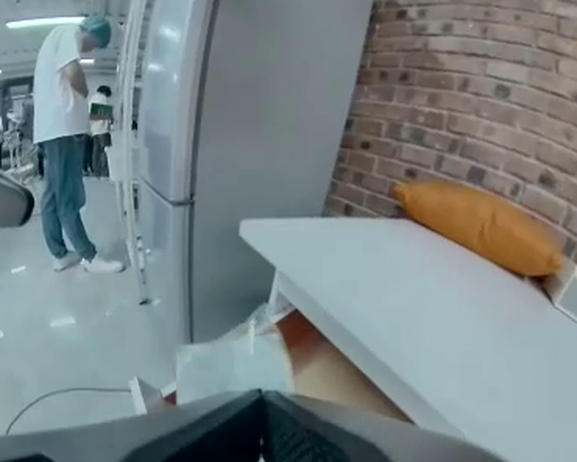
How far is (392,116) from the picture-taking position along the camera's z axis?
72.3cm

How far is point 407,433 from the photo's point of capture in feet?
0.179

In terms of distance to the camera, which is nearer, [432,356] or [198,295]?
[432,356]

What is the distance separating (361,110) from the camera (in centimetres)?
80.5

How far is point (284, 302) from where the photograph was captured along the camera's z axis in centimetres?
33.7

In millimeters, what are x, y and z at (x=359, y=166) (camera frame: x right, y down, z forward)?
(251, -232, 831)

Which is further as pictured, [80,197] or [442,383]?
[80,197]

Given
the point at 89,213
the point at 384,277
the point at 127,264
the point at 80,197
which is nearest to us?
the point at 384,277

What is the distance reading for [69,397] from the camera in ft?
1.623

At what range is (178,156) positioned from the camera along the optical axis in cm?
47.2

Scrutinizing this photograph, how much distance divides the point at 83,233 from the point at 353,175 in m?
1.439

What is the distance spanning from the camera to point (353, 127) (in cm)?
83.6

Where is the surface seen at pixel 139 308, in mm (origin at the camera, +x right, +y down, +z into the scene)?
(-758, 373, 1009)

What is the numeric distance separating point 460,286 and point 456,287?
17 mm

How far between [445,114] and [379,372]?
0.715 meters

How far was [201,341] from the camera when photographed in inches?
28.76

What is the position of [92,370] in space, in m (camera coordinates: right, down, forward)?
(-0.763, 0.518, 0.627)

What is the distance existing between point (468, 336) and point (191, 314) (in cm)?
69.4

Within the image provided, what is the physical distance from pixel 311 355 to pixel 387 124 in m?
0.730

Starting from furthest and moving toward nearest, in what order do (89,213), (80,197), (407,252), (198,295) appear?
(89,213) → (80,197) → (198,295) → (407,252)

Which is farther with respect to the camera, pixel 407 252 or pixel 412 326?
pixel 407 252

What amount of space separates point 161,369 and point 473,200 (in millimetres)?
1122

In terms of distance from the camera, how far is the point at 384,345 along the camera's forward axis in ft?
0.478
